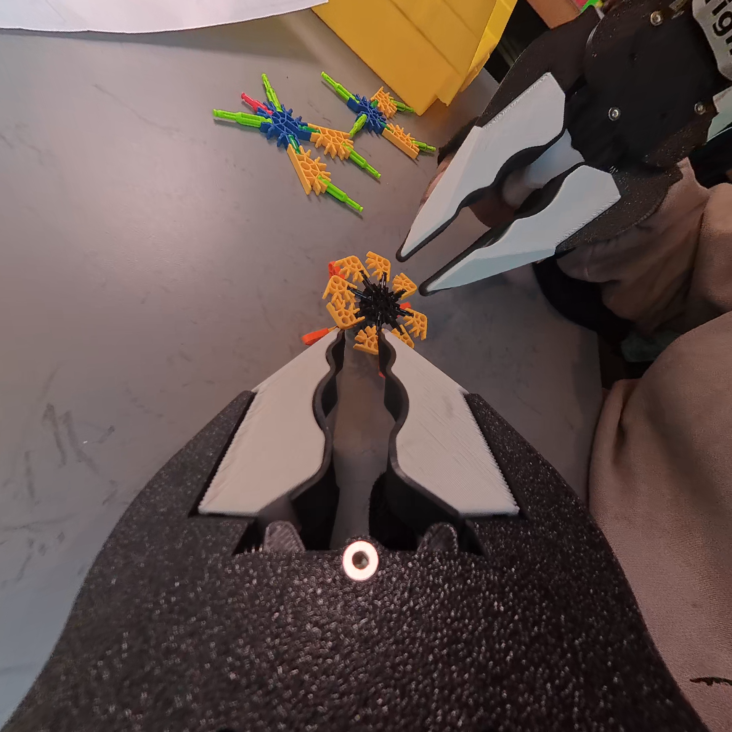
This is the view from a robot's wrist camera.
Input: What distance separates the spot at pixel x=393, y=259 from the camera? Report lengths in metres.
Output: 0.230 m
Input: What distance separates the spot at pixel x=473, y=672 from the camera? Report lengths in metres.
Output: 0.041 m
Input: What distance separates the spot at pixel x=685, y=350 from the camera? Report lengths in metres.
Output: 0.247 m
